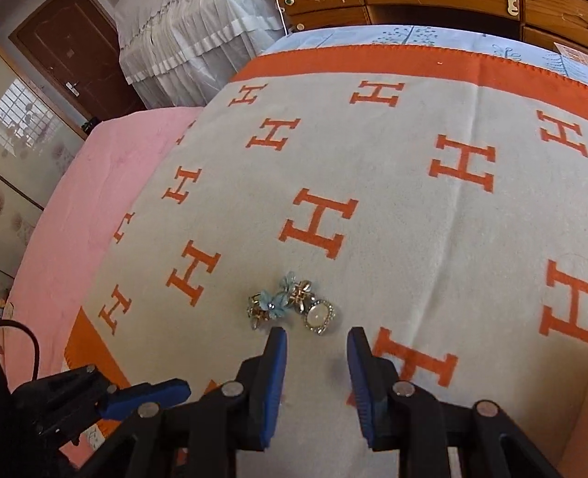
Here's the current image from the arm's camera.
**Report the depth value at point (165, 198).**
around 0.284 m

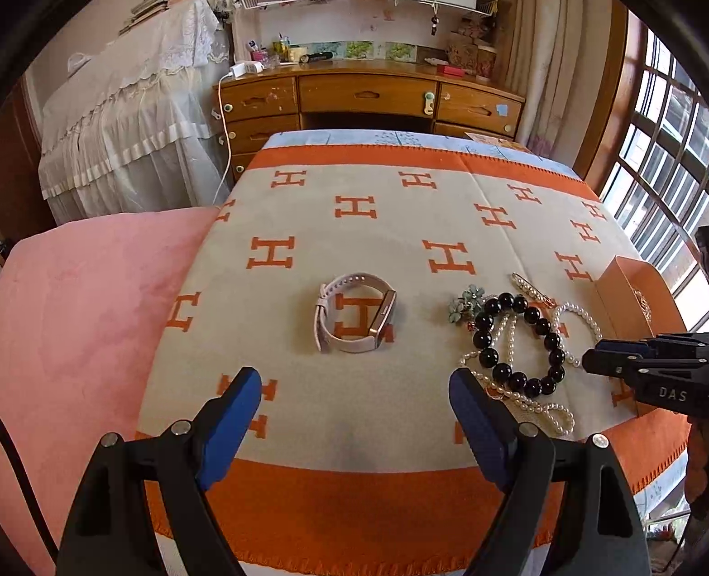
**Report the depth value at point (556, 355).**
around 0.182 m

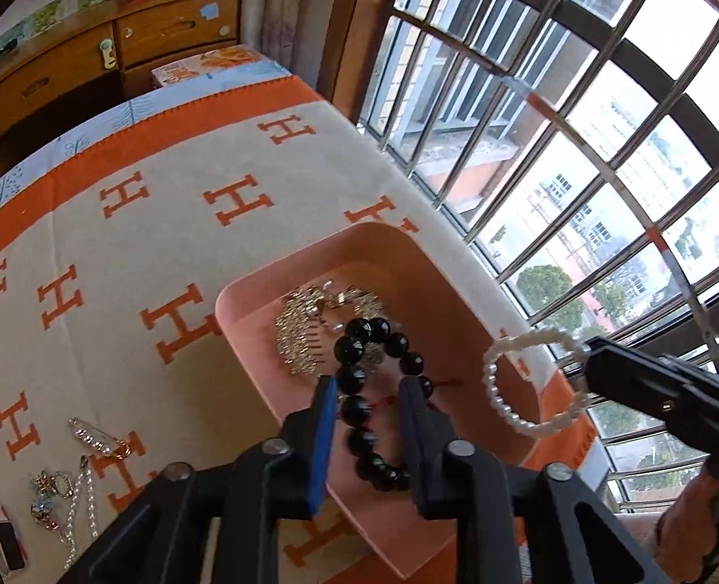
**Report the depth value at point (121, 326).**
around 0.179 m

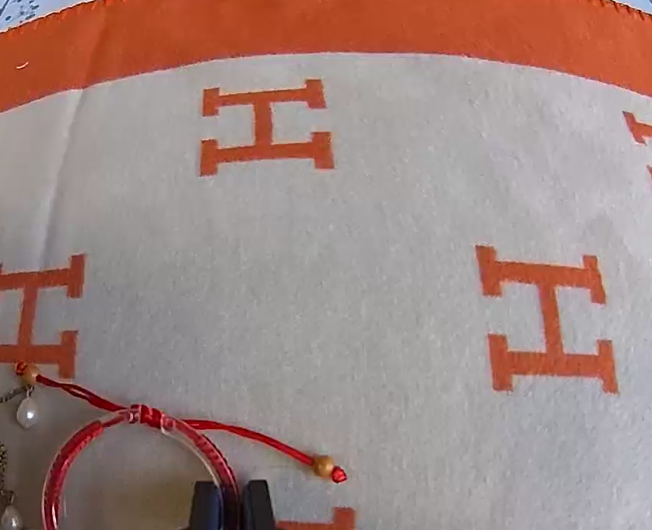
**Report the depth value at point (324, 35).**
around 0.182 m

